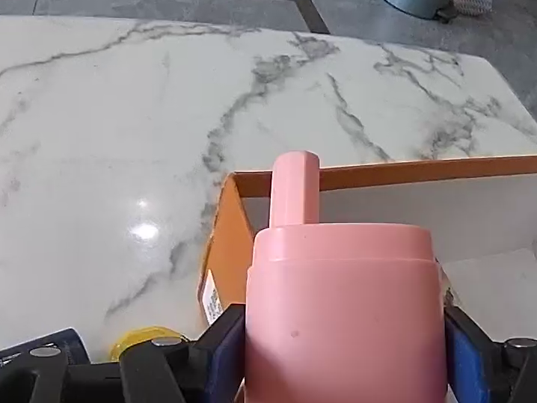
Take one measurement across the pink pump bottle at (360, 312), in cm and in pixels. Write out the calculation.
True size ≈ 4.5 cm
Edges: (246, 312), (443, 312)
Size in the image = 443 - 246 = 197 px
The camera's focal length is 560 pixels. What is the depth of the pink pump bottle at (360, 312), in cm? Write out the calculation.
Depth = focal length × true size / size in the image = 560 × 4.5 / 197 = 12.8 cm
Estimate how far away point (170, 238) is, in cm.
36.8
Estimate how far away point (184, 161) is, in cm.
42.4
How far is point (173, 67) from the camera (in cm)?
50.4
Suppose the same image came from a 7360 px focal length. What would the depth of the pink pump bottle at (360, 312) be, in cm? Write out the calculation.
Depth = focal length × true size / size in the image = 7360 × 4.5 / 197 = 168.1 cm
